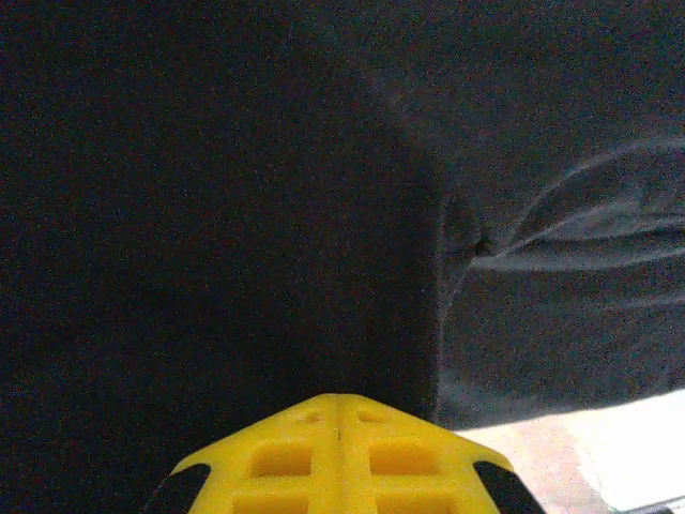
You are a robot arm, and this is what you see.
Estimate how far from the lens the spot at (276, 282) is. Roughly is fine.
From where the picture was taken, the spot at (276, 282) is about 4 in away.
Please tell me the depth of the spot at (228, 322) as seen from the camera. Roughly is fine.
Measured from the camera, the spot at (228, 322) is 4 in away.
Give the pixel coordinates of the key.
This photo doesn't show any key.
